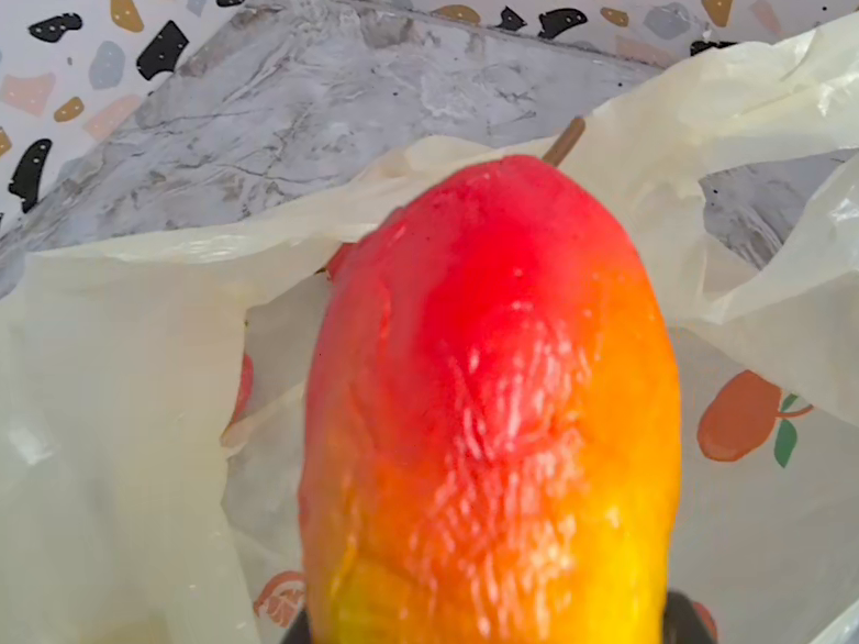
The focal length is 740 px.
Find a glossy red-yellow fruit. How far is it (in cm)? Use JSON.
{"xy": [489, 442], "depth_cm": 7.5}
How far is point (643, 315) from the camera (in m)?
0.089
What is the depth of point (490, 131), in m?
0.559
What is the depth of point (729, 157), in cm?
21.5
